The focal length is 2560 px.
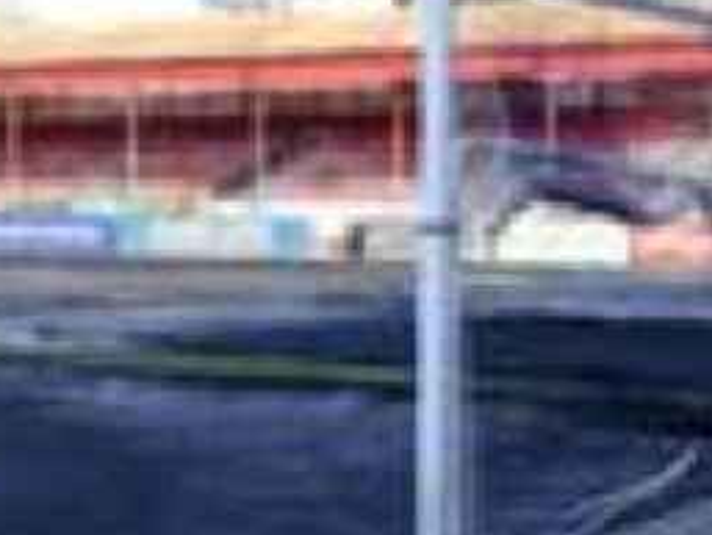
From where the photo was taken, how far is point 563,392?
1731 centimetres

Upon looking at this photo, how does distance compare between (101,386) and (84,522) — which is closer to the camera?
(84,522)

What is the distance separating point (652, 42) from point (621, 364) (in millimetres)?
32003

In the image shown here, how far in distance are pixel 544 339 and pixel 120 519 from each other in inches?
468

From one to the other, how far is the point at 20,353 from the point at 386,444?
7.61 m

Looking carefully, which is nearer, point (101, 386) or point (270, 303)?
point (101, 386)

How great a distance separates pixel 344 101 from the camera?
5858 cm

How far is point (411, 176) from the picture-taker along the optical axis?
5708 cm

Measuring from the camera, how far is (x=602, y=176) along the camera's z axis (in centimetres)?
1412

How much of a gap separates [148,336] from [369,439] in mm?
9318

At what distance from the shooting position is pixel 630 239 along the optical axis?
142 feet

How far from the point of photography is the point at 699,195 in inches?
722

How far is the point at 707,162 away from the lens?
72.7ft

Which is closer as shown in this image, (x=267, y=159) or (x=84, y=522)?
(x=84, y=522)

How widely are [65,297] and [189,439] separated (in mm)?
17519

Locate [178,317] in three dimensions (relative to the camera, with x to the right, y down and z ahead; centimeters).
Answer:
(-185, 52, 2676)

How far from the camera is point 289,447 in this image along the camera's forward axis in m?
14.0

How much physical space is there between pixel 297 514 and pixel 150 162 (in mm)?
50815

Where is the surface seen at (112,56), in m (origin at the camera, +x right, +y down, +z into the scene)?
(-5.70, -4.93, 59.69)

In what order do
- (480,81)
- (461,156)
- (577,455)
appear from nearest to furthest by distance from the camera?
(461,156) → (577,455) → (480,81)

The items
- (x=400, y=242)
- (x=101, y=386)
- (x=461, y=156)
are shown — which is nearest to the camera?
(x=461, y=156)

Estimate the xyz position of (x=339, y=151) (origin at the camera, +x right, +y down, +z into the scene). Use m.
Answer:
(-0.38, -2.67, 58.81)

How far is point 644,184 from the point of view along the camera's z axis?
1666 centimetres
